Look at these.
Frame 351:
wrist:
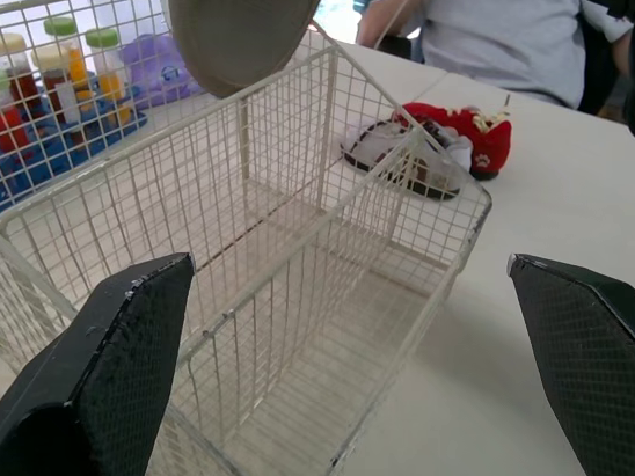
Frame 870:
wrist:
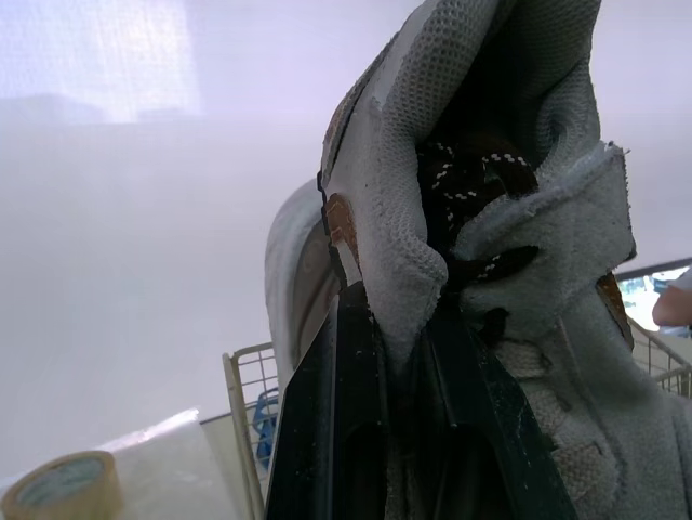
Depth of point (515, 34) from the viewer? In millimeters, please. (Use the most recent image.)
73 mm
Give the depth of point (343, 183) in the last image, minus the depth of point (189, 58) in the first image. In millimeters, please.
-190 mm
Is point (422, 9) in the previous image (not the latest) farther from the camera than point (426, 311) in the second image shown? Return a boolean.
true
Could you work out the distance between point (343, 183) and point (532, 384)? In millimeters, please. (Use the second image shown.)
54 mm
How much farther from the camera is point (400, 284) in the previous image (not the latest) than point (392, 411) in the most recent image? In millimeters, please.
327 mm
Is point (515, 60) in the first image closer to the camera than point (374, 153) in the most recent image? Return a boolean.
false
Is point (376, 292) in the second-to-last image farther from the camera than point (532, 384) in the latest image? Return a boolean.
true
